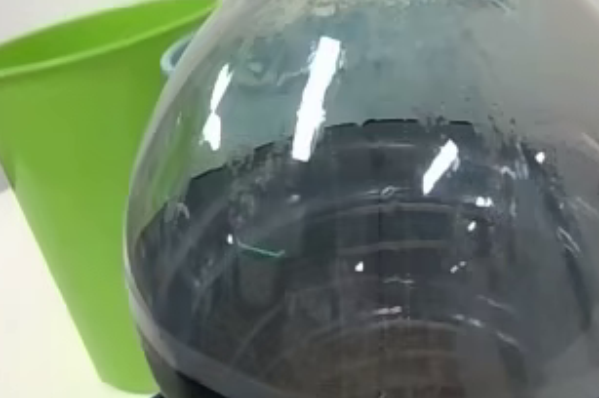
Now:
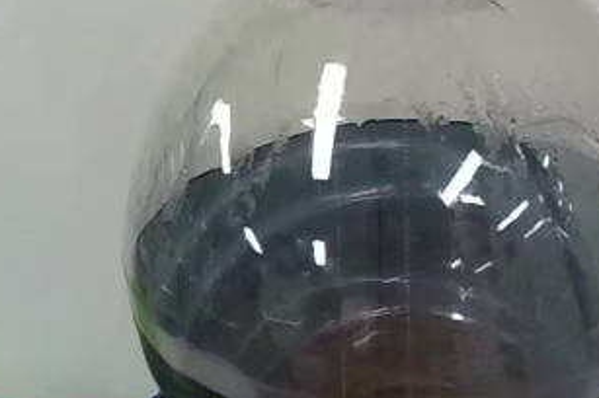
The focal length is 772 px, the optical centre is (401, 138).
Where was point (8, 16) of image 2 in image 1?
out of view
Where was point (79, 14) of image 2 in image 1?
out of view
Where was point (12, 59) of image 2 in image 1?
out of view
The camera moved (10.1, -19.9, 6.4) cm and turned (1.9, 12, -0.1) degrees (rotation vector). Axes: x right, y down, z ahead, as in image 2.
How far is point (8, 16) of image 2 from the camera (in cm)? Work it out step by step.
Same point in image 1: out of view, so can't triangulate
Estimated depth ~ 29.0 cm
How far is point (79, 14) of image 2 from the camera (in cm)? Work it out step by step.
Same point in image 1: out of view, so can't triangulate
Estimated depth ~ 27.4 cm
